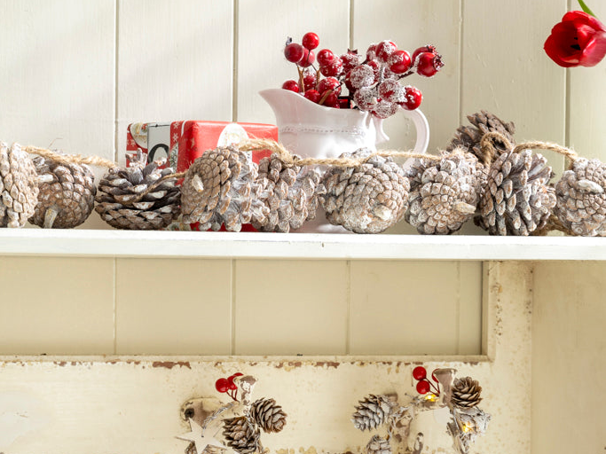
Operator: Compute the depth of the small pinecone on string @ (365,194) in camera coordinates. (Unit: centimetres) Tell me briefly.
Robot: Roughly 81.8 centimeters.
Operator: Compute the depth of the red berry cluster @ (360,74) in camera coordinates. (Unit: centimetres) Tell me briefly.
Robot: Roughly 83.4 centimeters.
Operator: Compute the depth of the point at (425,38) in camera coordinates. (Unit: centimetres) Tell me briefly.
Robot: Roughly 96.2 centimeters.
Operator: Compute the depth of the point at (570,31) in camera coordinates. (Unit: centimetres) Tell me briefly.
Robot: Roughly 91.9 centimeters.
